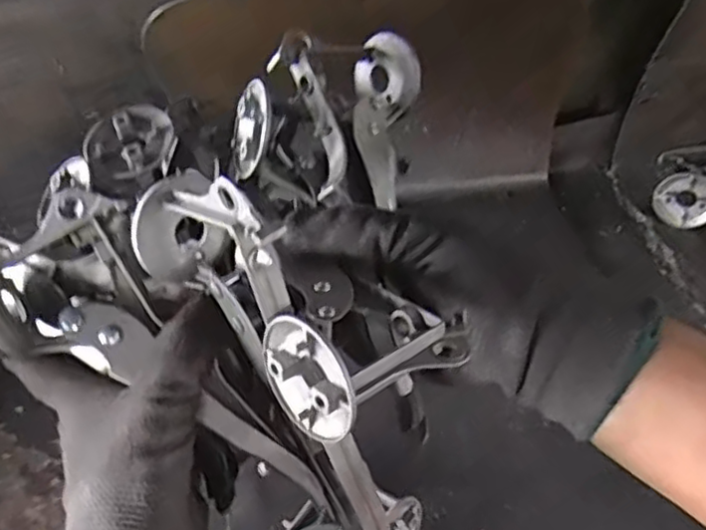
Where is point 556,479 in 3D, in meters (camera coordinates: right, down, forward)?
(0.118, 0.125, 0.400)

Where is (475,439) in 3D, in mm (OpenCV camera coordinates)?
(76, 108, 423)

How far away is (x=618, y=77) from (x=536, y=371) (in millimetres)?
304

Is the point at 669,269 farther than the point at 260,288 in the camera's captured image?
Yes

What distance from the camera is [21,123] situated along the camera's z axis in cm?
64.8

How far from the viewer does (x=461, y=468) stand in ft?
1.367

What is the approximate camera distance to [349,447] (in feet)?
0.915

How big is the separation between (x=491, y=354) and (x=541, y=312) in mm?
28

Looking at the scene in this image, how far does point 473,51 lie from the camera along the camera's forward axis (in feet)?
1.432

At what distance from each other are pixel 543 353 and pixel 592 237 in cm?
28.1

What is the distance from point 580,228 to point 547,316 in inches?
11.33

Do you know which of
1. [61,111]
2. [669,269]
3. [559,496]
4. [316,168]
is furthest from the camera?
[61,111]

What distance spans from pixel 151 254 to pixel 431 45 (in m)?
0.245

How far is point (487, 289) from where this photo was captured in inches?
10.97

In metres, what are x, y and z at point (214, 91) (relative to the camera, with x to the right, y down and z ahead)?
(-0.079, -0.099, 0.386)

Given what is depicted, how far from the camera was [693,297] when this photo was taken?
1.600 feet

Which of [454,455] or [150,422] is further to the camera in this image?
[454,455]

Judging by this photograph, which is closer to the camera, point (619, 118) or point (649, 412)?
point (649, 412)

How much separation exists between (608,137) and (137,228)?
0.415 m

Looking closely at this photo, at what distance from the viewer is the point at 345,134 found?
311 millimetres

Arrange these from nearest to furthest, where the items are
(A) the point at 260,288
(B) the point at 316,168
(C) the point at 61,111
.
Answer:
(A) the point at 260,288, (B) the point at 316,168, (C) the point at 61,111

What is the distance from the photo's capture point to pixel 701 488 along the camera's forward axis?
0.861ft

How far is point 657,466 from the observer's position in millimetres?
271
